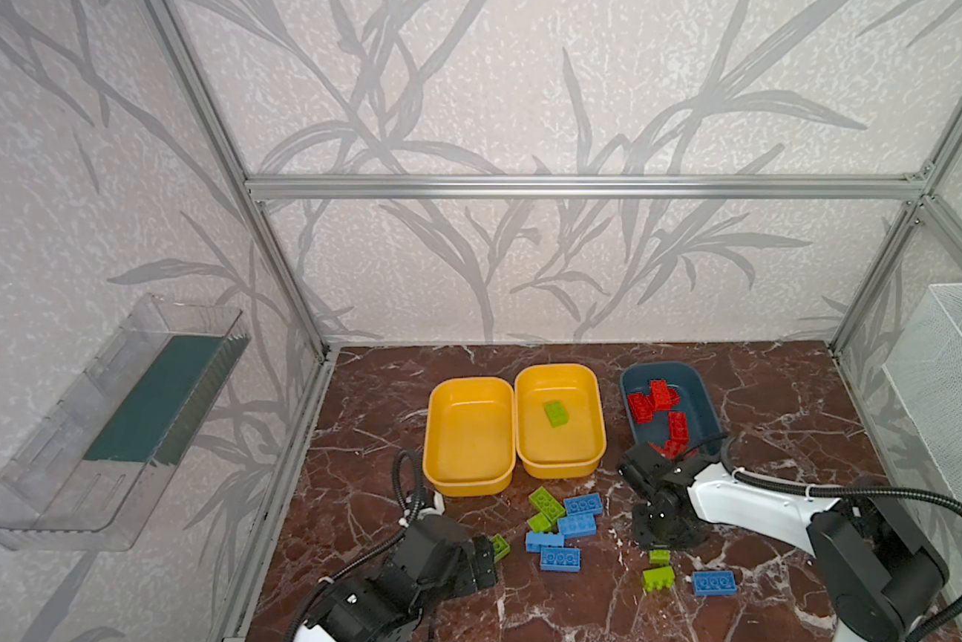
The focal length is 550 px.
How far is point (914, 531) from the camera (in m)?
0.506
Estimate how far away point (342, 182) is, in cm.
95.7
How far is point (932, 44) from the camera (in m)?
0.810
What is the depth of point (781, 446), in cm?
106.6
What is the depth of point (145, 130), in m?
0.755
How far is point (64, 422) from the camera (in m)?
0.631
